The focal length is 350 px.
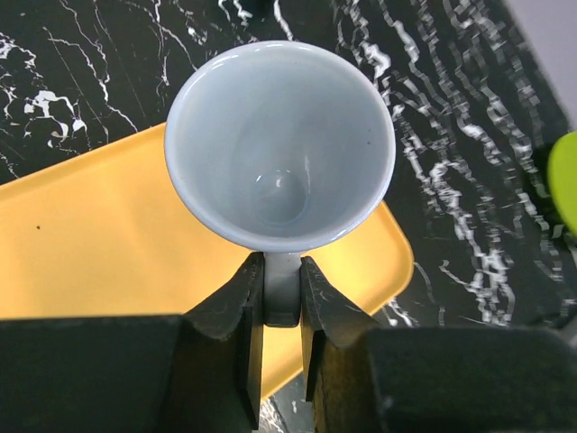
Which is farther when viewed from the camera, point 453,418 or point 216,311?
point 216,311

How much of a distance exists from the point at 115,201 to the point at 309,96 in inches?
7.05

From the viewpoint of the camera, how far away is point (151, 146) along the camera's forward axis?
0.910 ft

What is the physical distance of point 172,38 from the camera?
30.7 centimetres

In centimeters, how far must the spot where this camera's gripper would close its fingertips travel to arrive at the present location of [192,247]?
14.3

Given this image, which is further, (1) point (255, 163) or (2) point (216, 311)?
(1) point (255, 163)

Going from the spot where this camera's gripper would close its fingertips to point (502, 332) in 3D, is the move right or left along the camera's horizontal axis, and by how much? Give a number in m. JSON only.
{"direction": "right", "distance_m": 0.023}

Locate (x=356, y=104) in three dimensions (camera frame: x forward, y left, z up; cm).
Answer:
(14.3, -2.7, 4.7)

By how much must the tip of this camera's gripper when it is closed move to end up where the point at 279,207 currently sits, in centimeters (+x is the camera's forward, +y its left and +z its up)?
(2.8, 0.3, 2.6)

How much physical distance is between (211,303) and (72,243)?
0.669 feet

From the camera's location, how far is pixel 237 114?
153 mm

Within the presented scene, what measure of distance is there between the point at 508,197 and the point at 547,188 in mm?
70

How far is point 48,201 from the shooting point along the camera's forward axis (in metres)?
0.246

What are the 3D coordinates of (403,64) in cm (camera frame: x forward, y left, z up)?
(39.2, -12.7, 17.4)

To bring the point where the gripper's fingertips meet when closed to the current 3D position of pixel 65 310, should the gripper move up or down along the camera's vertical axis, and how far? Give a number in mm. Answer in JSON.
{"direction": "down", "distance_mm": 42}

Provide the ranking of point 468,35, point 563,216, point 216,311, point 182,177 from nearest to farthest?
point 216,311 → point 182,177 → point 563,216 → point 468,35

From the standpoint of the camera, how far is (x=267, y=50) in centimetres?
13.9

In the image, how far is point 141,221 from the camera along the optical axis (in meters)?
0.263

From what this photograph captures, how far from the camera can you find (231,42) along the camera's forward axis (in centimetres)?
32.6

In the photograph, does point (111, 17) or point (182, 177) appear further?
point (111, 17)

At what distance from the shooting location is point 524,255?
39.0 centimetres

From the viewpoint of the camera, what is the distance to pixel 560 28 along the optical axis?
48.8cm

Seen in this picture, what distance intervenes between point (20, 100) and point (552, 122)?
0.583 m

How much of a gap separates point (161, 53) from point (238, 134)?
19.7cm

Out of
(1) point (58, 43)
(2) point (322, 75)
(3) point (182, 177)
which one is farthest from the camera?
(1) point (58, 43)

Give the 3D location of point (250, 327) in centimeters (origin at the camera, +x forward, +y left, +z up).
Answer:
(8.3, 0.9, -2.5)

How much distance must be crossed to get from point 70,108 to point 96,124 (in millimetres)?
22
